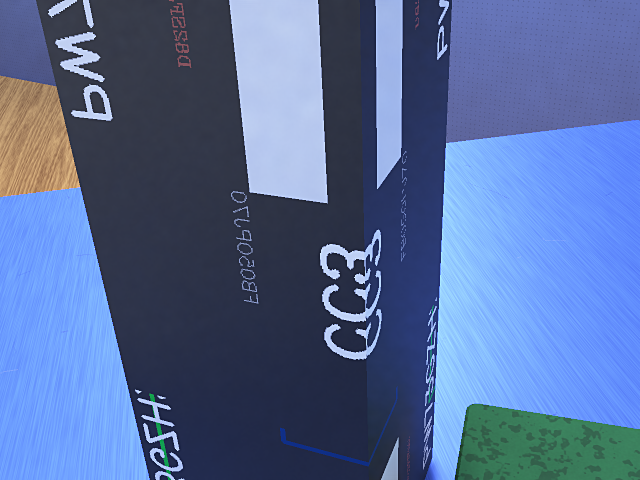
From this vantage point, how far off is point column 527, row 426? 221mm
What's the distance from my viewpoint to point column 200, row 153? 147mm
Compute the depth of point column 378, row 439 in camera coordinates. 180mm
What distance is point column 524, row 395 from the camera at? 290mm
